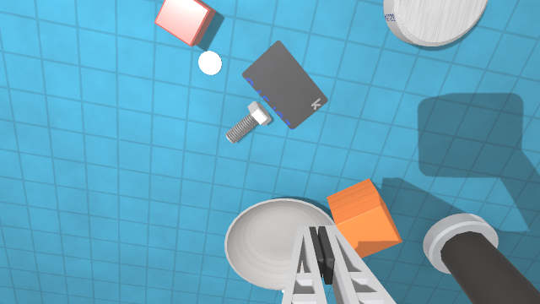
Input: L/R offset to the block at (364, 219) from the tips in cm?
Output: Probably 9.3 cm right.
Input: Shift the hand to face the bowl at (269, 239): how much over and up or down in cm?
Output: 1.0 cm left and 20.7 cm down.
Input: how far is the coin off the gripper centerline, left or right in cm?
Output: 7.2 cm left, more or less.
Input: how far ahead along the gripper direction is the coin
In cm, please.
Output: Approximately 24.9 cm.
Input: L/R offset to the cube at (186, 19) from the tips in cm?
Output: 8.5 cm left or so.
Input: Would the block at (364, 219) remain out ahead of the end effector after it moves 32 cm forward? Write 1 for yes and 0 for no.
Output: 0
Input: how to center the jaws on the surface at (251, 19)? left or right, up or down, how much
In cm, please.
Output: Approximately 2.8 cm left and 6.8 cm up.
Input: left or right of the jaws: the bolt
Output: That's left.
